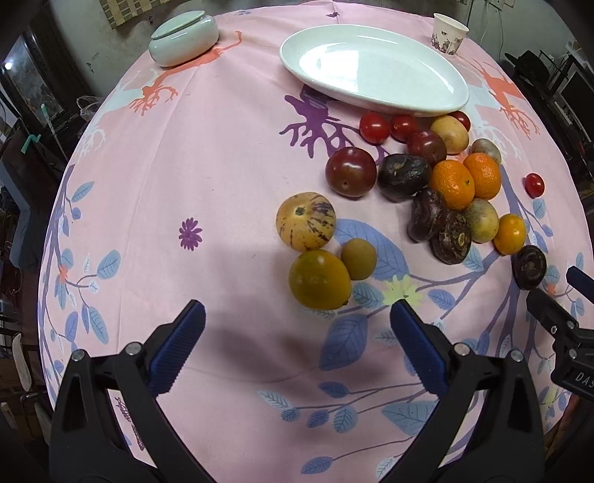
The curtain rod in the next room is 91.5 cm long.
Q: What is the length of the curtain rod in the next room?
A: The curtain rod in the next room is 91.5 cm long.
Q: What distance is there between the small tan fruit at column 358, row 259 and the striped yellow melon at column 306, row 220 in inches? Tell me briefly.
A: Around 1.7in, point to point.
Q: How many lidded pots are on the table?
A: There is one lidded pot on the table.
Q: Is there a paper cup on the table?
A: Yes, there is.
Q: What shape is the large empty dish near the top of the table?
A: Oval
